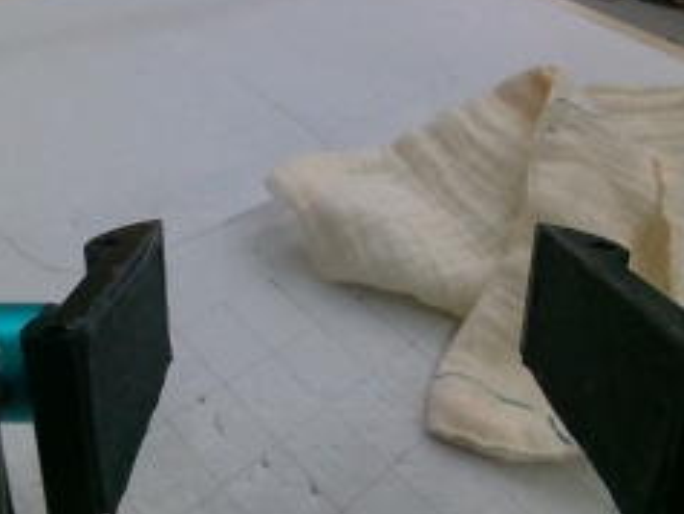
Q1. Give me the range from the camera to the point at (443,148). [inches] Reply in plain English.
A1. The point at (443,148) lies at roughly 9 inches from the camera.

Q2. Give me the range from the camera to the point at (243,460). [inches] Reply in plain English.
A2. The point at (243,460) lies at roughly 6 inches from the camera.

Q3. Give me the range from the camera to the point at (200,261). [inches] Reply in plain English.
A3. The point at (200,261) lies at roughly 8 inches from the camera.

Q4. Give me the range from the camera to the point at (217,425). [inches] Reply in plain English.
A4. The point at (217,425) lies at roughly 7 inches from the camera.

